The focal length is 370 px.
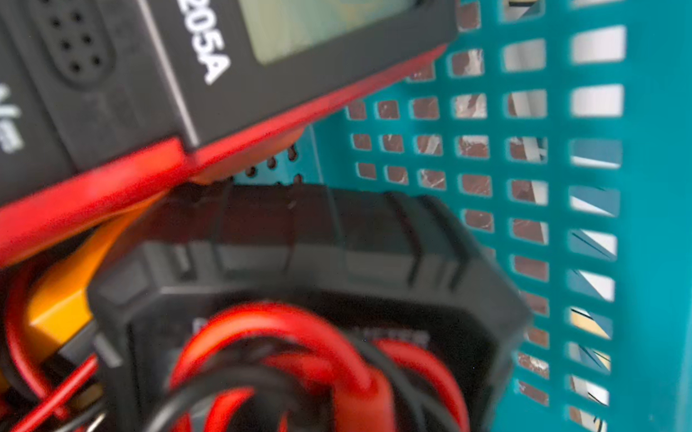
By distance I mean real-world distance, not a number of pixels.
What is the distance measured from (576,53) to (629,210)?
0.111ft

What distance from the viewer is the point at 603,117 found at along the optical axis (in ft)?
0.288

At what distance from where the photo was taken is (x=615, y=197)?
0.093m

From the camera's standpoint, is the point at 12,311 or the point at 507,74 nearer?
the point at 12,311

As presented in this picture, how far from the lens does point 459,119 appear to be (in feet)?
0.358

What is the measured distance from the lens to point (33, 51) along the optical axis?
0.037 meters

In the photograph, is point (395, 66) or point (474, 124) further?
point (474, 124)

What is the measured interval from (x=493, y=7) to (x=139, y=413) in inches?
4.27

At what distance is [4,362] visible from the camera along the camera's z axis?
0.073 meters

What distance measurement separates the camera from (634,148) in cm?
8.7

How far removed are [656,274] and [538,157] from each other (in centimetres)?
3.3

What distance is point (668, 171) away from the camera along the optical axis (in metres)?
0.085

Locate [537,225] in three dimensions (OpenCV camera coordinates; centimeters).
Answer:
(4.8, 0.2, 10.8)

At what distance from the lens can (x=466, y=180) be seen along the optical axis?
120mm

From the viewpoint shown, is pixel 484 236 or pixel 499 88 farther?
pixel 484 236

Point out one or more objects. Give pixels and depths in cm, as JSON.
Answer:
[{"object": "teal basket", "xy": [662, 151], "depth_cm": 8.4}]

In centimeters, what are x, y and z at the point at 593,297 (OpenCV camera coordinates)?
(6.0, 1.8, 10.6)

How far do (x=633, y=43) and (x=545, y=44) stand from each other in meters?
0.015
